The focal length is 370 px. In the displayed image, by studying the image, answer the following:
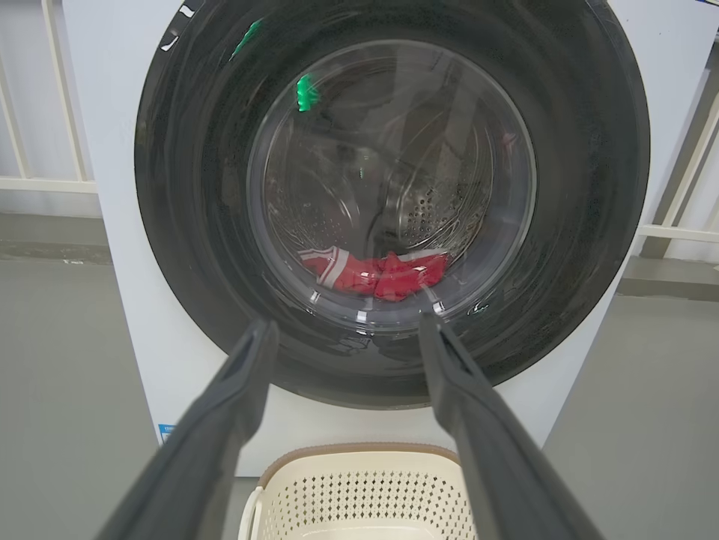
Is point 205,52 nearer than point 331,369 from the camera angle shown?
Yes

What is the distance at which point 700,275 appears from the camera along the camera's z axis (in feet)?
4.171

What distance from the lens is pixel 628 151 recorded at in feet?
1.030

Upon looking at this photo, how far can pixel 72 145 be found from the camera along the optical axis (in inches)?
36.54

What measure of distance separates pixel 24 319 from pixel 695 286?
1.961 meters

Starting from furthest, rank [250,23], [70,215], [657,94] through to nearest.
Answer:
[70,215] → [657,94] → [250,23]

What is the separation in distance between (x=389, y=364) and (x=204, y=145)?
0.972 ft

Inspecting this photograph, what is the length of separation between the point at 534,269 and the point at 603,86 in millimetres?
177

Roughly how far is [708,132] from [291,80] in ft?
4.377

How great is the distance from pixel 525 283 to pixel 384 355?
17.3cm

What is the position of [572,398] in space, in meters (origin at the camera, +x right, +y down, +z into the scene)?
(0.463, 0.280, 0.807)

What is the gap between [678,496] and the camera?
2.011 feet

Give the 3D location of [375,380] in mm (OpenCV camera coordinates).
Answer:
(18, 127, 430)

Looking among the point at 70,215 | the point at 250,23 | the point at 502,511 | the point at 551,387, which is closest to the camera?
the point at 502,511

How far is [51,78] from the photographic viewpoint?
85.3 centimetres

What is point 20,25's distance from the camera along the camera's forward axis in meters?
0.792

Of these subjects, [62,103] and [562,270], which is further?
[62,103]

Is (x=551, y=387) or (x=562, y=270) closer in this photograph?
(x=562, y=270)

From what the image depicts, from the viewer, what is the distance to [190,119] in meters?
0.304

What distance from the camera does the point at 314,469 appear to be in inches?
19.42

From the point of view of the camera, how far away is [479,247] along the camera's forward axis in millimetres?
441

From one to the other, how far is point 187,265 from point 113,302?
0.703 m

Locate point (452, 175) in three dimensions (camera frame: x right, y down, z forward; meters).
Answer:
(0.104, -0.106, 0.413)
